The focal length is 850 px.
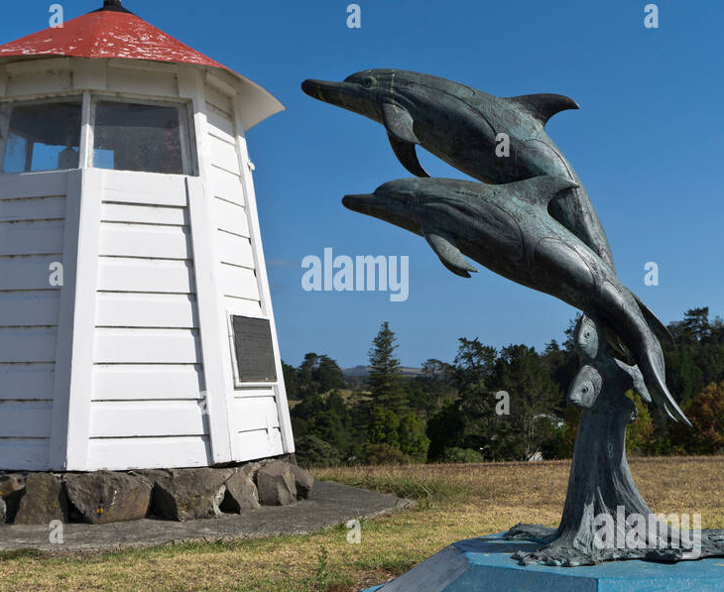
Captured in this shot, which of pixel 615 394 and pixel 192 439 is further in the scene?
pixel 192 439

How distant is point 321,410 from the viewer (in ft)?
124

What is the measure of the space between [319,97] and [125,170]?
6.02 metres

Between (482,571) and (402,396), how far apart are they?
38347 mm

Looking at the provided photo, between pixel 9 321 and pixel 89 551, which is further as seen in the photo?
pixel 9 321

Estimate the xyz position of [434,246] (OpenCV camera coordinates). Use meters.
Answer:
(0.52, -0.35, 6.08)

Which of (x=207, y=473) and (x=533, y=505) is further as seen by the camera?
(x=533, y=505)

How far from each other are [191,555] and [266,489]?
9.50 feet

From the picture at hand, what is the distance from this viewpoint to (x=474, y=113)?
6547 millimetres

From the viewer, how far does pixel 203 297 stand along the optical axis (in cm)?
1200

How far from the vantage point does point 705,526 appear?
11.3 metres

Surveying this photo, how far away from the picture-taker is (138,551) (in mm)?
9817

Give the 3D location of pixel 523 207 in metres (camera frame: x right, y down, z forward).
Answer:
(1.16, -0.63, 6.14)

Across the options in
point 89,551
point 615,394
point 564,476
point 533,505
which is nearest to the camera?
point 615,394

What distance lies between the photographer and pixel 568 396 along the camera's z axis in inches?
234

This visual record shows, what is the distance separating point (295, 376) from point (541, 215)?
53476 mm

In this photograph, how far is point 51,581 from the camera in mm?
8456

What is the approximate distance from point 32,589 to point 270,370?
5.42 meters

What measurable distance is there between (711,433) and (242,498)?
2560 centimetres

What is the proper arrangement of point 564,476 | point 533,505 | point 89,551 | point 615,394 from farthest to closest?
point 564,476 → point 533,505 → point 89,551 → point 615,394

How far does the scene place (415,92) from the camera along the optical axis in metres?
6.62

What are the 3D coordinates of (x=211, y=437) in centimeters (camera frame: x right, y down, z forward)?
(-209, 197, 1170)

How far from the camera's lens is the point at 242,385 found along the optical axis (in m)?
12.3
